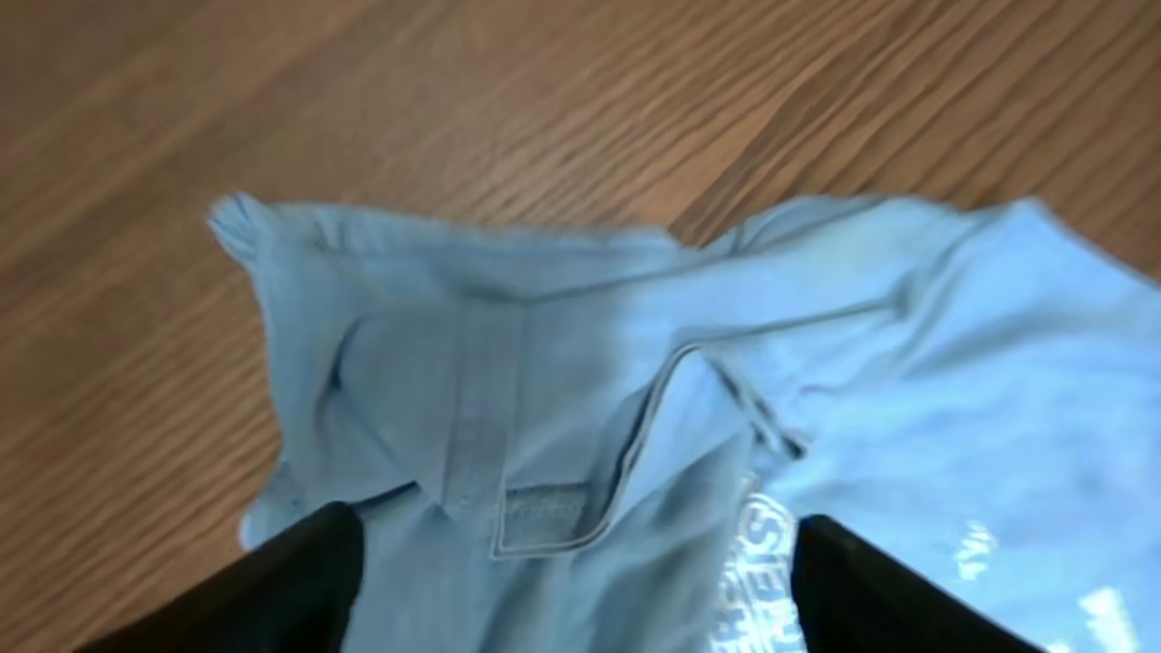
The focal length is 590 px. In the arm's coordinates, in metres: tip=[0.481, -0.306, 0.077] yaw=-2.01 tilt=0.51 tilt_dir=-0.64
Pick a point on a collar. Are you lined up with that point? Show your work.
Collar: pixel (545, 436)
Going straight down, the gripper lands at: (551, 460)
Gap right in the picture ≈ -0.001 m
Gap up in the picture ≈ 0.007 m
Picture right, in the arm's axes = (cos(yaw), sin(yaw)) = (cos(-2.01), sin(-2.01)) = (-0.425, -0.905)
Picture up, in the arm's axes = (-sin(yaw), cos(yaw)) = (0.905, -0.425)
Move = gap right × picture right + gap up × picture up = -0.001 × (-0.425, -0.905) + 0.007 × (0.905, -0.425) = (0.007, -0.002) m
Target = tip + move = (0.481, -0.306) + (0.007, -0.002) = (0.488, -0.308) m
Length of the move = √(0.007² + (-0.002)²) = 0.007 m
Lined up (within 0.02 m)? 0.007 < 0.02, so yes
